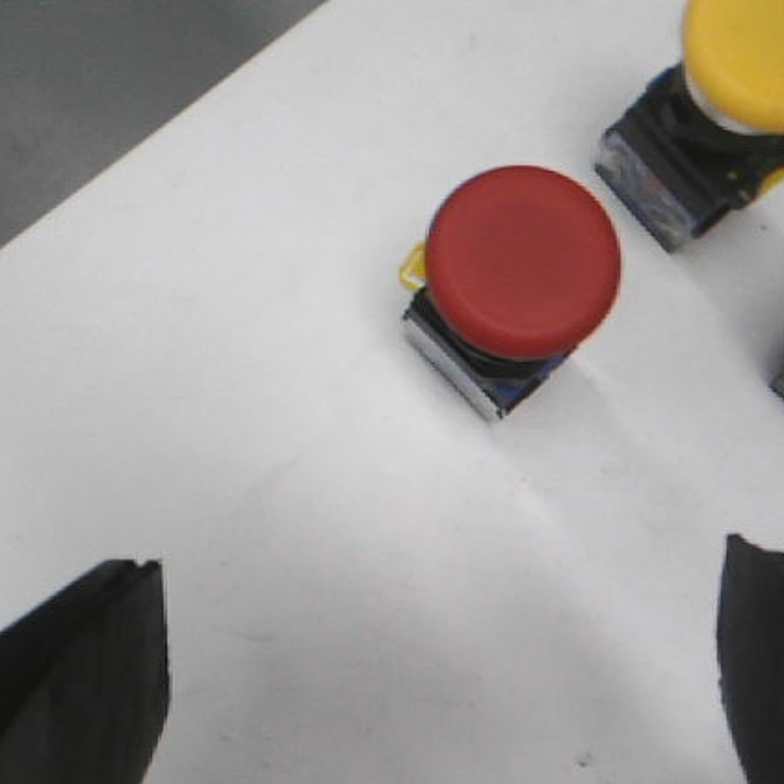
In a swap of the red button located at (521, 255) and the yellow button located at (777, 65), is the red button located at (521, 255)'s trip across the image toward the left or right?
a) right
b) left
=> a
Sweeping upward from the bottom border of the picture, would the yellow button located at (777, 65) be reached after the red button located at (521, 255)?
a) no
b) yes
=> b
After rotating the frame by 180°, which direction from the red button located at (521, 255), left or right, would you look to find the yellow button located at (777, 65)?
a) left
b) right
=> a
